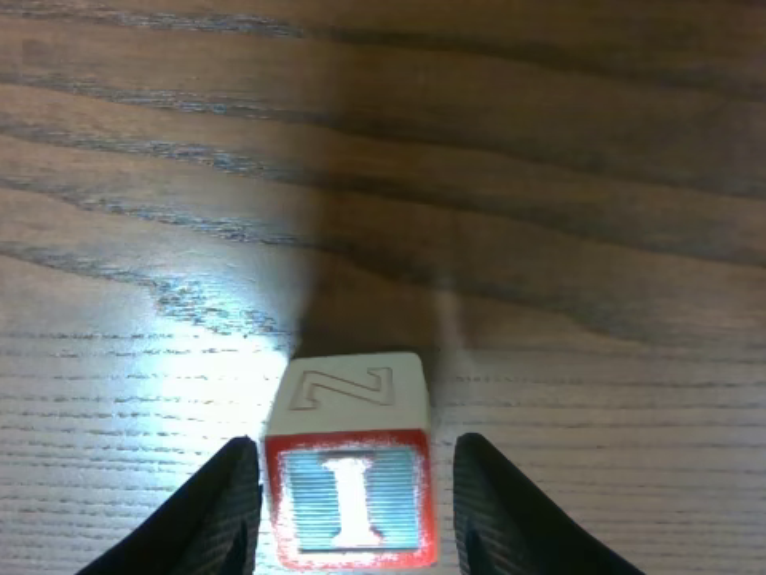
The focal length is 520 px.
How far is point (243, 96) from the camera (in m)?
0.10
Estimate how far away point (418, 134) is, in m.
0.10
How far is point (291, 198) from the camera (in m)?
0.11
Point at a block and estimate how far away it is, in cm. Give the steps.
Position in the image: (351, 510)
Opposite edges: (266, 470), (429, 458)
Size in the image = sqrt((429 - 266)^2 + (470 - 458)^2) = 163 px
Real size ≈ 2.7 cm
Depth = focal length * real size / size in the image = 520 * 2.7 / 163 = 8.6 cm
